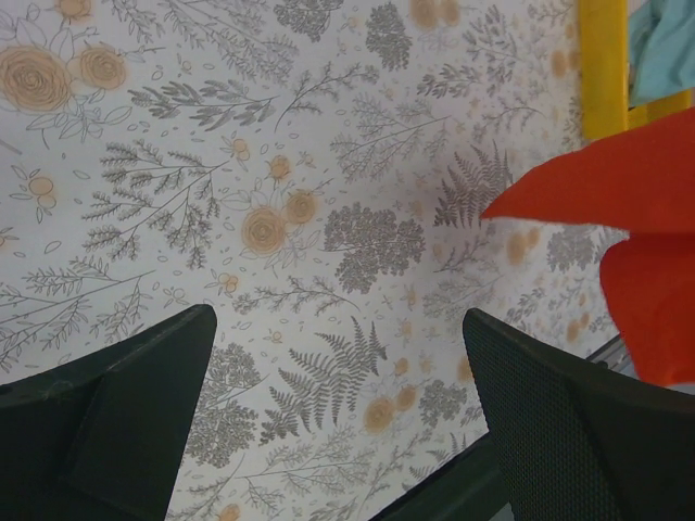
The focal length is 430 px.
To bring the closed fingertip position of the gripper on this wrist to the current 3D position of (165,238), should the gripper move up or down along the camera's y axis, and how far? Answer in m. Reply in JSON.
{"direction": "up", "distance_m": 0.037}

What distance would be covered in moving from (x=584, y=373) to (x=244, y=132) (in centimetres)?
31.1

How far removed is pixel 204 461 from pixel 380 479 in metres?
0.21

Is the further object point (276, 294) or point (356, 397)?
point (356, 397)

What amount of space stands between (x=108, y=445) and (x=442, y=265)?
43.8cm

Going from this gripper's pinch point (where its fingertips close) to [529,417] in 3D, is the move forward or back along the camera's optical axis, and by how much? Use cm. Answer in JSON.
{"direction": "back", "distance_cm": 5.2}

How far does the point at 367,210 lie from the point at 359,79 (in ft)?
0.40

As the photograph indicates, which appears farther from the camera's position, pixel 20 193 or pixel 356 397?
pixel 356 397

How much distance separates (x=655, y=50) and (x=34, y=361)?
79.8cm

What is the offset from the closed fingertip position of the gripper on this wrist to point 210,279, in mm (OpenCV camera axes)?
(-101, -6, 187)

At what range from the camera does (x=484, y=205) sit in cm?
52.1

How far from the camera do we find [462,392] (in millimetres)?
533

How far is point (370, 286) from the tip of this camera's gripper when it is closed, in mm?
283

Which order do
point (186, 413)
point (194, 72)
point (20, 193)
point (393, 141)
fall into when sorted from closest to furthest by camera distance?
point (186, 413) → point (20, 193) → point (194, 72) → point (393, 141)

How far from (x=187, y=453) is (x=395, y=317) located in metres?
0.24

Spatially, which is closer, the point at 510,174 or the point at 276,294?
the point at 276,294

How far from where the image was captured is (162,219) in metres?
0.31

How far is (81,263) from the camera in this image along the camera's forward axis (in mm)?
285

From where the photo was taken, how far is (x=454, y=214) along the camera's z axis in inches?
19.34

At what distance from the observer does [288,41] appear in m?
0.35

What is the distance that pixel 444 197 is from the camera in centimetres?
48.0

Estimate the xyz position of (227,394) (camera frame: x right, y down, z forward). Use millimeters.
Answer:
(-93, 109, 355)

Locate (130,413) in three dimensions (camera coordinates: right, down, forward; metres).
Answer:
(-0.046, 0.033, 0.093)

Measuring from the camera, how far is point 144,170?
0.30 meters

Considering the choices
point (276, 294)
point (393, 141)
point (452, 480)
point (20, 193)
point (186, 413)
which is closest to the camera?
point (186, 413)

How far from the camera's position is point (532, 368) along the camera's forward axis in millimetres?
95

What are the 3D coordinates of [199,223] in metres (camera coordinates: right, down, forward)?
(-0.108, -0.032, 0.328)
